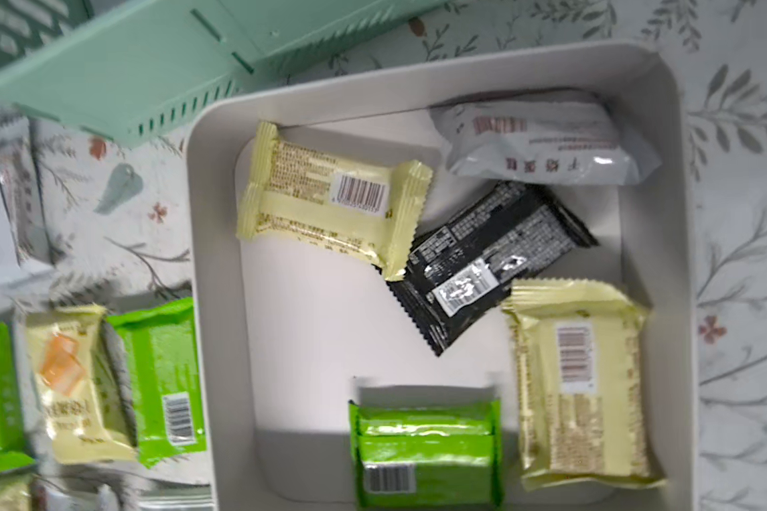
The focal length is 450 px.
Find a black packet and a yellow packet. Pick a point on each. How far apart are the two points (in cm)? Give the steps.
Black packet: pixel (517, 229), depth ≈ 20.0 cm
Yellow packet: pixel (343, 203), depth ≈ 21.3 cm
Gap across the image ≈ 7.8 cm
Depth gap = 21.3 - 20.0 = 1.3 cm
Total distance = sqrt(gap across the image^2 + depth gap^2) = sqrt(7.8^2 + 1.3^2) = 7.9 cm
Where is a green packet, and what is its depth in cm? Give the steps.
Position in the image: (427, 455)
Edge pixels: (353, 456), (501, 454)
Apparent size = sqrt((501 - 353)^2 + (456 - 454)^2) = 148 px
Physical size ≈ 7.0 cm
Depth = focal length * physical size / apparent size = 450 * 7.0 / 148 = 21.3 cm
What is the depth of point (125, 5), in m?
0.15
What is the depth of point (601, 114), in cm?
18.8
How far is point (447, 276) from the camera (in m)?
0.21
